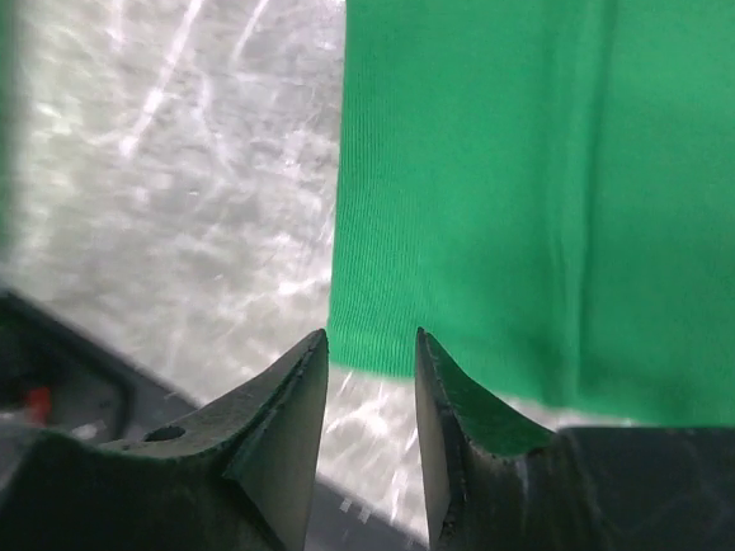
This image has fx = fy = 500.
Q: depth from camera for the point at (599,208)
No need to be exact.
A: 18 centimetres
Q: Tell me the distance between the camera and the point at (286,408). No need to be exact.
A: 9 centimetres
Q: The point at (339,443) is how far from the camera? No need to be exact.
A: 26 centimetres
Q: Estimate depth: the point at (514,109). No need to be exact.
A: 18 centimetres
